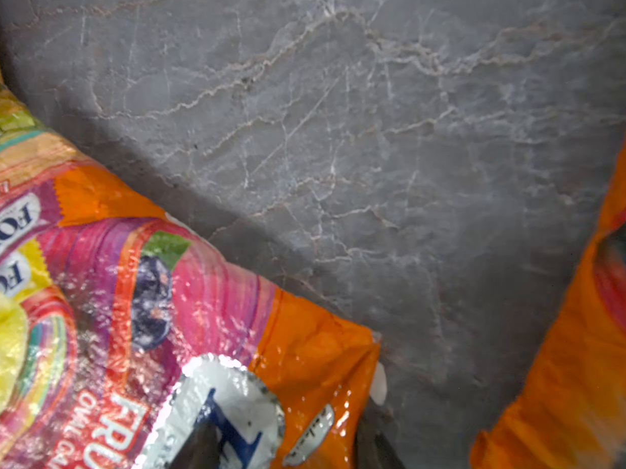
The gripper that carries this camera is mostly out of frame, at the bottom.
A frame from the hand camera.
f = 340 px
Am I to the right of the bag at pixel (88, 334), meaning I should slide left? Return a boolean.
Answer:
True
